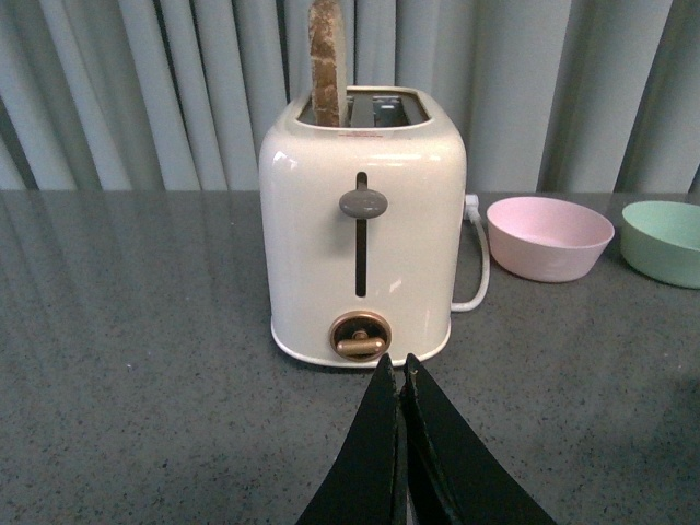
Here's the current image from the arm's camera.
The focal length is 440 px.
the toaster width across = 4.6 inches.
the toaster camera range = 8.6 inches.
